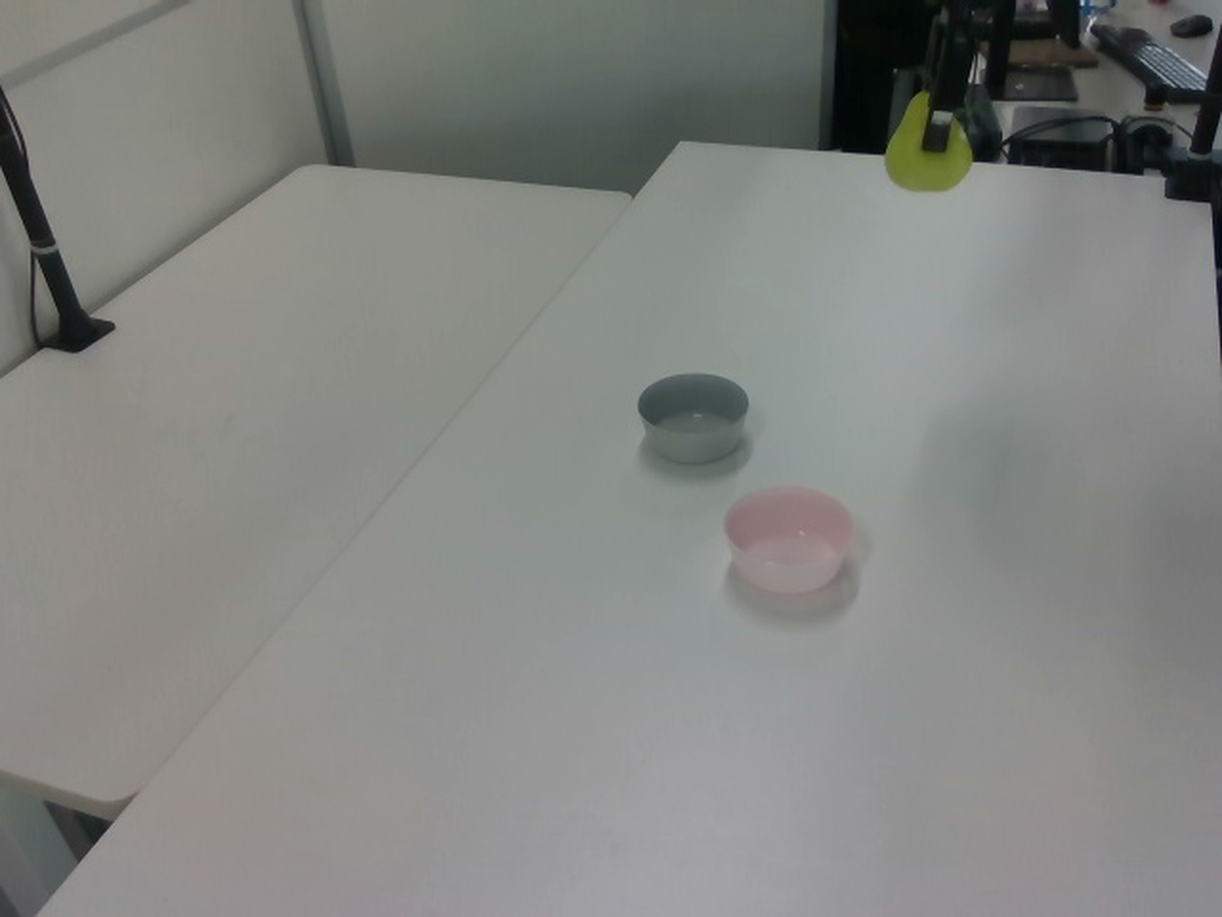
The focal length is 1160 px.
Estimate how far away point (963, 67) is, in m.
0.999
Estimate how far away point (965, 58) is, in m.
0.994
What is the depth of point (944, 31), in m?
1.017
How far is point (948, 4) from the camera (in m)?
1.004
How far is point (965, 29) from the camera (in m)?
1.008
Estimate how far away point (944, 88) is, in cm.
109.9
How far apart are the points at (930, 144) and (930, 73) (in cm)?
6.1
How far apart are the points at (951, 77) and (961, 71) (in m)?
0.009
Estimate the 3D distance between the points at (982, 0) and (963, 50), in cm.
5.1
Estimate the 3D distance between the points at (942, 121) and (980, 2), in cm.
10.2
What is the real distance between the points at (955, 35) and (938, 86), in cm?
4.4
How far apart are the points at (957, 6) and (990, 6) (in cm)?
2.9
